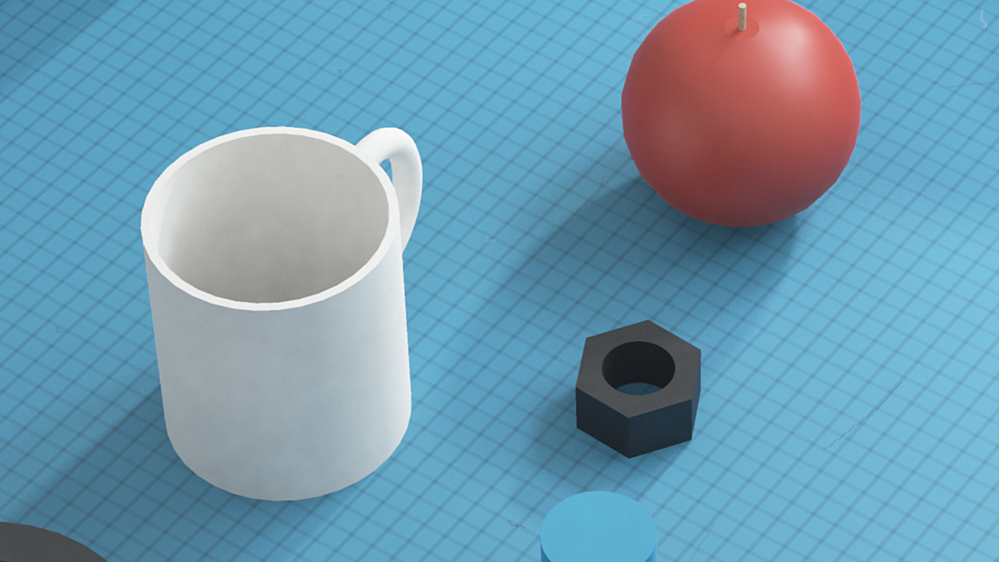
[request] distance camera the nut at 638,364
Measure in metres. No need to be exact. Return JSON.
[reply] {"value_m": 1.4}
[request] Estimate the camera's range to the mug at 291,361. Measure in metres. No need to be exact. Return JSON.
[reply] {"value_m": 1.4}
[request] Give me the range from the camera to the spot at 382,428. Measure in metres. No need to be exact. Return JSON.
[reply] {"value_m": 1.4}
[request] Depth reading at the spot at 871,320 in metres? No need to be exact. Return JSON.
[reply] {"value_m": 1.5}
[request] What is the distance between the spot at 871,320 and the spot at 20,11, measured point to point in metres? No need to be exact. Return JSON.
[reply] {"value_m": 0.3}
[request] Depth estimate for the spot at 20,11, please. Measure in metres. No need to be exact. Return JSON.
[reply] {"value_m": 1.6}
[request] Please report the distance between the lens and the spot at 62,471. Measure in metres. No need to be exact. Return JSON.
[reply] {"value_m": 1.4}
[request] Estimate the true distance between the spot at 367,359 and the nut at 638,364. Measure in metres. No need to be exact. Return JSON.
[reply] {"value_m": 0.1}
